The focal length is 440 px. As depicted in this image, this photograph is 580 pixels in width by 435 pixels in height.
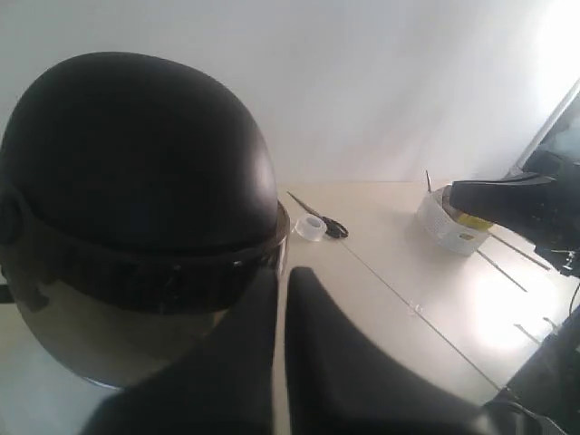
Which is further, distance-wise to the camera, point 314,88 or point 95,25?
point 314,88

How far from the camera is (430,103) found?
1384mm

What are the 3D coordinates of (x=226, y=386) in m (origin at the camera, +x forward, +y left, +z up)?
(0.061, 0.008, -0.026)

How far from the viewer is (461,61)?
4.363 ft

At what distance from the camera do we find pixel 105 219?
275 mm

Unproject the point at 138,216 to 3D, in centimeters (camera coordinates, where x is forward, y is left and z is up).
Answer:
(27.7, 9.3, -1.2)

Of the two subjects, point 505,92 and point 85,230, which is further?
point 505,92

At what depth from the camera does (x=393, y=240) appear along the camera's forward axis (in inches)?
46.14

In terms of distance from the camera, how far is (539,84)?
5.869ft

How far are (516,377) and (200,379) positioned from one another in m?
1.01

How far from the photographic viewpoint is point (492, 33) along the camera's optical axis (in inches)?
52.55

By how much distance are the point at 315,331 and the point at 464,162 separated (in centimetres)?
192.8

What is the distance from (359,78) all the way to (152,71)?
853 millimetres

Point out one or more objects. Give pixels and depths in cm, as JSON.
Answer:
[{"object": "table", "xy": [489, 308], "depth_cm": 105.9}]

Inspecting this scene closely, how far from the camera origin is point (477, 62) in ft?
4.57

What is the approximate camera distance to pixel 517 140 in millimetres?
2066

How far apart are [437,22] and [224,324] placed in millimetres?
1218

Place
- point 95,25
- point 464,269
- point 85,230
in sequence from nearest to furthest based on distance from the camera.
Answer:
point 85,230
point 95,25
point 464,269
